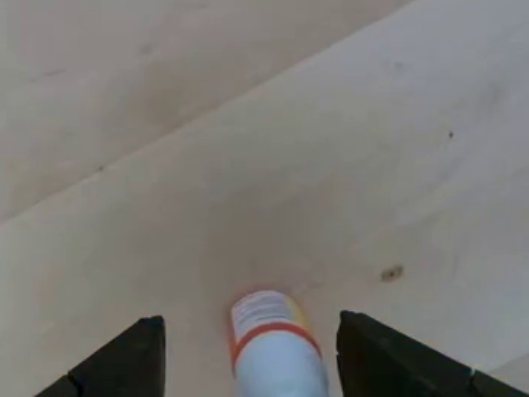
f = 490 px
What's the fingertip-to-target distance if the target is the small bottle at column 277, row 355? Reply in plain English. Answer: The gap from the gripper tips to the small bottle at column 277, row 355 is around 1.7 centimetres.
